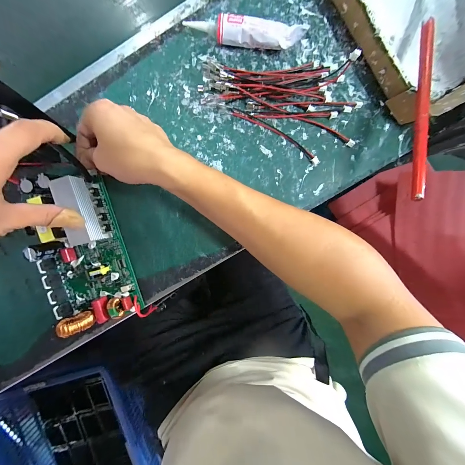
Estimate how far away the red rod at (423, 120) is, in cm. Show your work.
Edges: (428, 19), (417, 200)
Actual size ≈ 17.7 cm
Size in pixels = √((428 − 417)² + (200 − 19)²) = 181 px
Focal length ≈ 220 px
Depth = focal length × actual size / size in pixels = 220 × 17.7 / 181 = 21.5 cm
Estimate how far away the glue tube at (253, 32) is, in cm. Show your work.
Edges: (182, 23), (301, 39)
Actual size ≈ 13.5 cm
Size in pixels = √((301 − 182)² + (39 − 23)²) = 120 px
Depth = focal length × actual size / size in pixels = 220 × 13.5 / 120 = 24.8 cm
